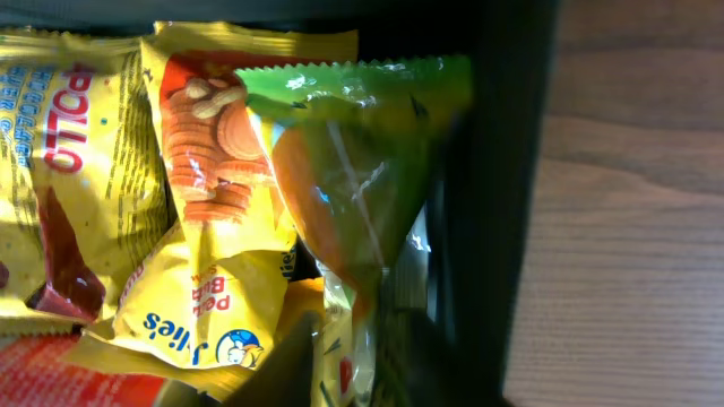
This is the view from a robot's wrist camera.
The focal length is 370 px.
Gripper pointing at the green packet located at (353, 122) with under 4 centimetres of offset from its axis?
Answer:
no
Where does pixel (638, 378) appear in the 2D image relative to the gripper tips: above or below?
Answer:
below
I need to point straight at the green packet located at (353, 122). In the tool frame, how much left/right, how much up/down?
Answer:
0.1 centimetres left; 5.3 centimetres up
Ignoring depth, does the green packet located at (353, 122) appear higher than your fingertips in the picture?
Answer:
yes
